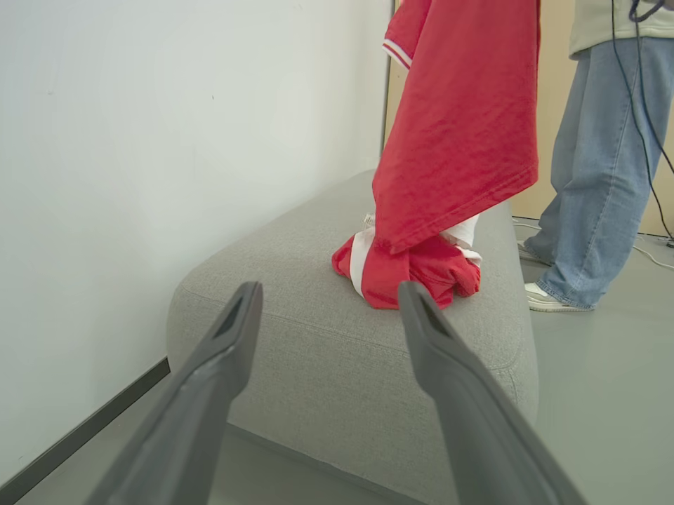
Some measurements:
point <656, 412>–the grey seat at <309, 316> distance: 87 cm
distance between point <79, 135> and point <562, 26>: 204 cm
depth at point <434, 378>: 8 cm
